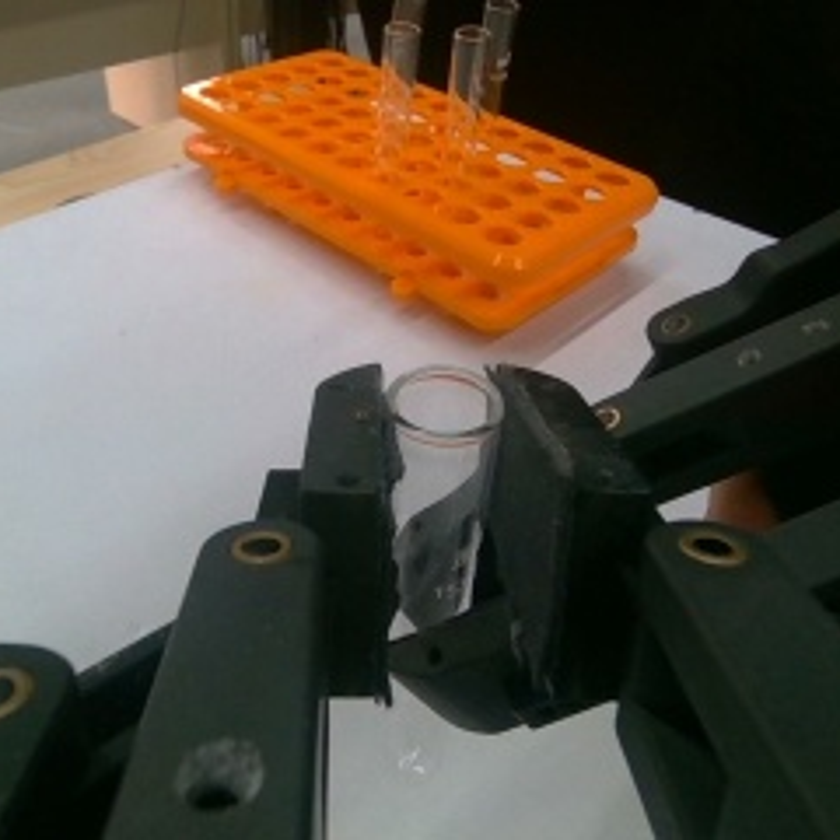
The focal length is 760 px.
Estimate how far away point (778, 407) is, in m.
0.121
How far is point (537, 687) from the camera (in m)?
0.090
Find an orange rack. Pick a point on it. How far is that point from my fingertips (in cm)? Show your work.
Where the fingertips would meet: pixel (428, 434), depth ≈ 11.2 cm
Orange rack: pixel (491, 229), depth ≈ 32.9 cm
Forward = object depth - fingertip depth = 32.9 - 11.2 = 21.7 cm
Right of the fingertips ≈ 4.7 cm
Down from the fingertips ≈ -8.5 cm
Distance = √(forward² + right² + down²) = √(21.7² + 4.7² + (-8.5)²) = 23.8 cm
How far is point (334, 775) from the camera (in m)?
0.203
